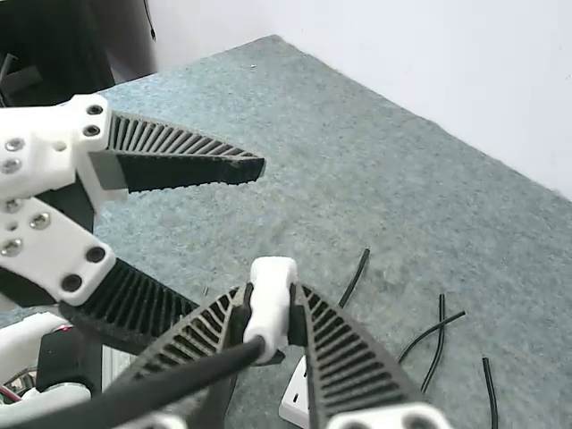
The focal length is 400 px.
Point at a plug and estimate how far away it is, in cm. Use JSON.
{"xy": [271, 283], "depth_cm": 11.6}
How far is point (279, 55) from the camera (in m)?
0.709
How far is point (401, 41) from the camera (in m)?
0.563
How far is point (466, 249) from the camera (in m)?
0.428
